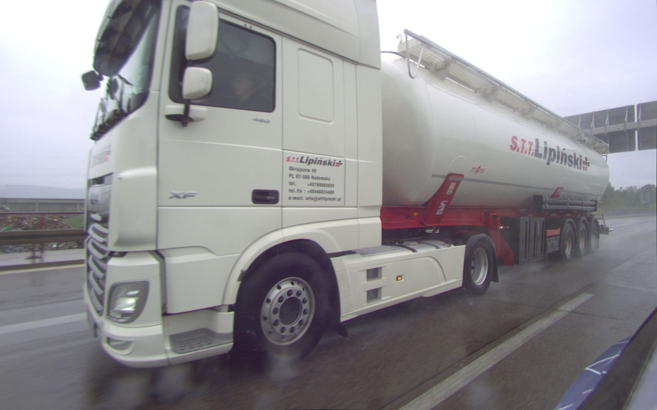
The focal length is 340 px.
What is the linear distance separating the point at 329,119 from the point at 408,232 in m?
2.96

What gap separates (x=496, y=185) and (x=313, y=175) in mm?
4421

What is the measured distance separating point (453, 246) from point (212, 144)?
3.69 m

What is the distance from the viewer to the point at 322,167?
3372mm

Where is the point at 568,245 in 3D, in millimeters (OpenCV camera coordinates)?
(5729, 1012, 7975)

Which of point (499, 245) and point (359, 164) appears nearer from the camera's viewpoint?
point (359, 164)

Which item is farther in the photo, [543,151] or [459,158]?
[543,151]

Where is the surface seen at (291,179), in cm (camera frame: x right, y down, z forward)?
(-30, -19, 309)

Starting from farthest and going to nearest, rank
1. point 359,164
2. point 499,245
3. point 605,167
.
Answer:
1. point 605,167
2. point 499,245
3. point 359,164

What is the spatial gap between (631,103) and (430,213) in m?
34.2

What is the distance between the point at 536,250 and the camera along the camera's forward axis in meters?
6.71

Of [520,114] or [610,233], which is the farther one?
[610,233]

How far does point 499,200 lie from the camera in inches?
272

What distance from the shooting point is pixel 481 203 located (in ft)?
21.6

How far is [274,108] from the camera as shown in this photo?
293 centimetres

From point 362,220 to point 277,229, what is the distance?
1.09 meters

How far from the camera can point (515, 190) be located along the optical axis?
22.6 feet

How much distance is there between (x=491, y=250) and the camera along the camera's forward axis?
19.4 ft

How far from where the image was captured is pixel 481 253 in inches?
233

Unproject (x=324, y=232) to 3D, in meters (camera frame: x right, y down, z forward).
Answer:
(0.00, 0.29, 3.32)

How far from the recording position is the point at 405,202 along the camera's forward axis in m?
5.34

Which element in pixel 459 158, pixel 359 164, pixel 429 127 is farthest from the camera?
pixel 459 158

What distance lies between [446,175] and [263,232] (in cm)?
322
